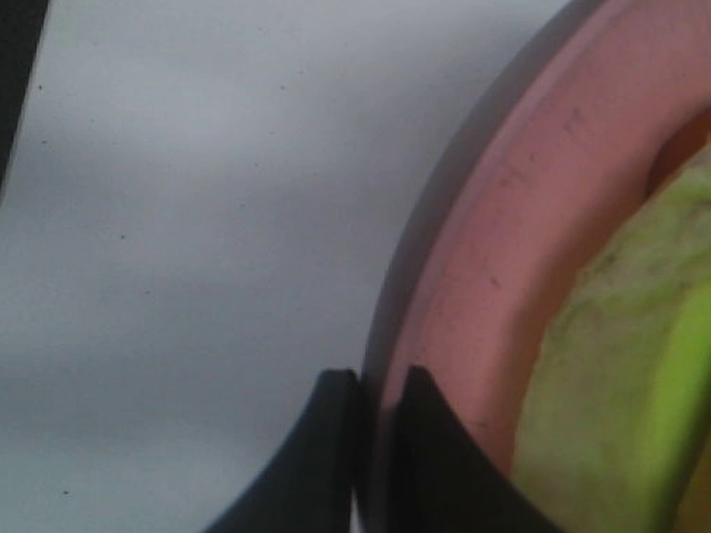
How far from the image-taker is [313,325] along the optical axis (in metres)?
0.273

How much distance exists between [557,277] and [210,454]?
18.7 cm

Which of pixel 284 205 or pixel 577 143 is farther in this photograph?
pixel 284 205

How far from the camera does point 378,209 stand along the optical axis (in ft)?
0.867

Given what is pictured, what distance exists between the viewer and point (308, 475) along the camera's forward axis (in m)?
0.084

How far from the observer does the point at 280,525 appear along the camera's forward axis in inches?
2.91

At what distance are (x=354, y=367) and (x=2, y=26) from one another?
171mm

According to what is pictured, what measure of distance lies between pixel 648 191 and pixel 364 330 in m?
0.166

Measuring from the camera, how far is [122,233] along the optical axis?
0.232 metres

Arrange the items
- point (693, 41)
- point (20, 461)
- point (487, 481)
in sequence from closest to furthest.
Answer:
1. point (487, 481)
2. point (693, 41)
3. point (20, 461)

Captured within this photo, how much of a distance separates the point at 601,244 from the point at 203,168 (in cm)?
14.4

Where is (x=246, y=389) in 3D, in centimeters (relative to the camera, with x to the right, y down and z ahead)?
(-4.2, 4.7, 27.2)

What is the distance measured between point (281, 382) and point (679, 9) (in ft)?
0.662

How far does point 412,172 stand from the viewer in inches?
10.39

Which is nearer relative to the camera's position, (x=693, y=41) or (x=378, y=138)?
(x=693, y=41)

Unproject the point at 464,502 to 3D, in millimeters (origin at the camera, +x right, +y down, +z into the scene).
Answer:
(12, 26, 78)

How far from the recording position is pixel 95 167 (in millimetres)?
222

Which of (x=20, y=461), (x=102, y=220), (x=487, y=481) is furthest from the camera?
(x=20, y=461)

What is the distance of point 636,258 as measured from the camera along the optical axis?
0.126 m

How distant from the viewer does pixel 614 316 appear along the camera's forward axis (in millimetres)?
127

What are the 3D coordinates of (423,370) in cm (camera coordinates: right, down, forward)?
(1.1, 1.7, 11.7)

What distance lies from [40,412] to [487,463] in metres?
0.201

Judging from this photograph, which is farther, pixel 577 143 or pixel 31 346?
pixel 31 346
